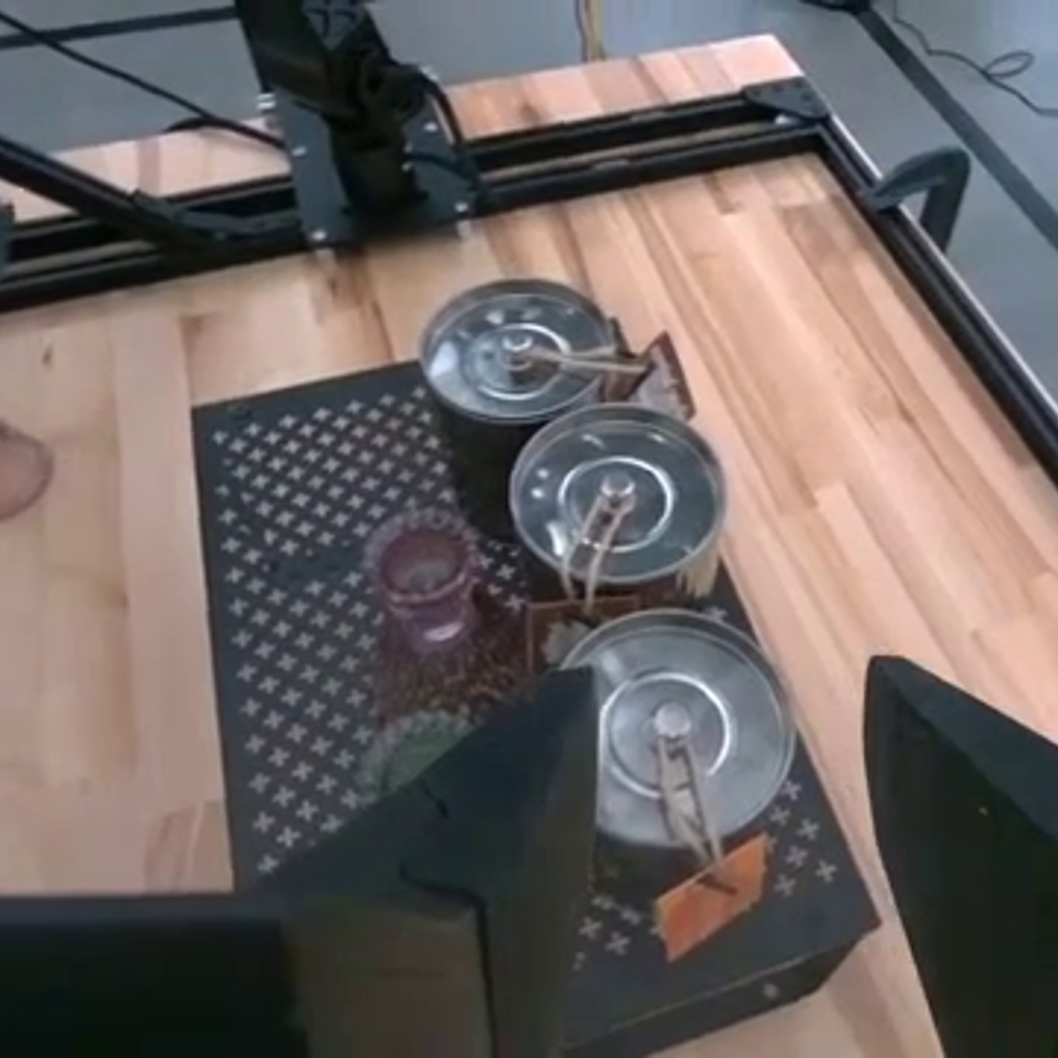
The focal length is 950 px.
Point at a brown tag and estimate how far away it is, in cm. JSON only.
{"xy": [721, 894], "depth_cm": 28.2}
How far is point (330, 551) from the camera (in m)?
0.419
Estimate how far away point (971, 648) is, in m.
0.556
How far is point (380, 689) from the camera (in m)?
0.379
